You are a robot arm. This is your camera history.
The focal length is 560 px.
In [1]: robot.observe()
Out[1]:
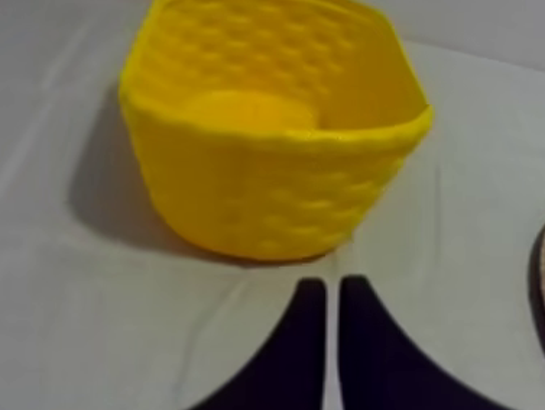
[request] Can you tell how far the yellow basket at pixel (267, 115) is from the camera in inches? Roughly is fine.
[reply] Approximately 20 inches.
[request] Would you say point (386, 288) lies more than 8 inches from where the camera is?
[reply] yep
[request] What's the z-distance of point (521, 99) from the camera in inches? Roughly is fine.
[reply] That's 25 inches.
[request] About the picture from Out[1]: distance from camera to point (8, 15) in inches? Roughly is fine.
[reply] 25 inches.
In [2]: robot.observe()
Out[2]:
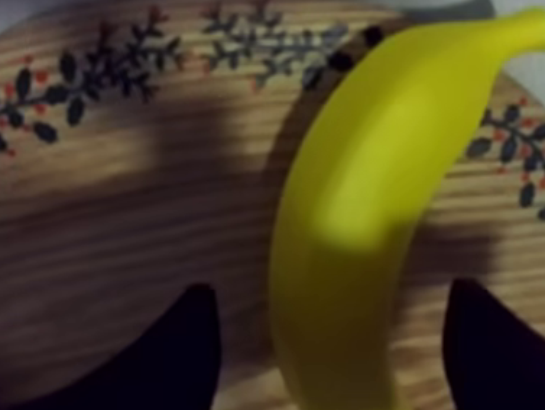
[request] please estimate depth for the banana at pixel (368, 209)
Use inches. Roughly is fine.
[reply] Somewhere near 5 inches.
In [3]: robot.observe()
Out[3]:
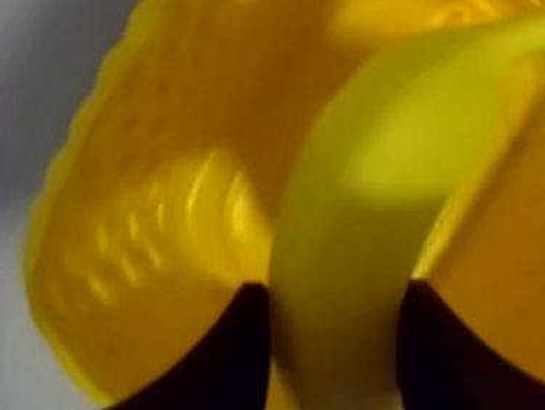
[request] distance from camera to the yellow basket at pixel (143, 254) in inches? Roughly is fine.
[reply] Approximately 9 inches.
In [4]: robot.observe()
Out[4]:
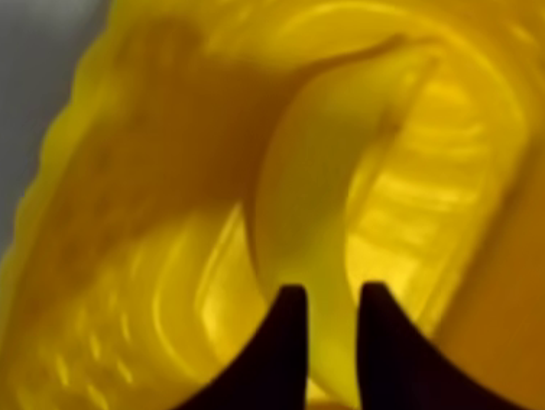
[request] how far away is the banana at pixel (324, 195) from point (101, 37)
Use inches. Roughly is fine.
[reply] Close to 4 inches.
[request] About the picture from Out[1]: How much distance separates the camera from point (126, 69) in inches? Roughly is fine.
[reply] I'd estimate 13 inches.
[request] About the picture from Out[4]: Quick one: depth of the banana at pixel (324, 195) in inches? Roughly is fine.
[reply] It's about 9 inches away.
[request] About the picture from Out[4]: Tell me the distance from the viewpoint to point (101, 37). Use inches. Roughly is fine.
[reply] The depth is 9 inches.
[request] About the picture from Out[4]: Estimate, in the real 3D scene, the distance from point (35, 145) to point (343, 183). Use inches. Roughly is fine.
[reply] That's roughly 5 inches.
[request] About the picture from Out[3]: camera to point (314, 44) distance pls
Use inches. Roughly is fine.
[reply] That's 10 inches.
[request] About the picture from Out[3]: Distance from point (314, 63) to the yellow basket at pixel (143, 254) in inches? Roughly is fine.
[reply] Straight line: 4 inches.
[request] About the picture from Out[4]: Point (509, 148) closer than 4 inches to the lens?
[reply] nope
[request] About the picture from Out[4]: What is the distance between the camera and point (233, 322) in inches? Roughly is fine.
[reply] It's roughly 9 inches from the lens.
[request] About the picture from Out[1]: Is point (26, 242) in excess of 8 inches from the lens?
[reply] yep
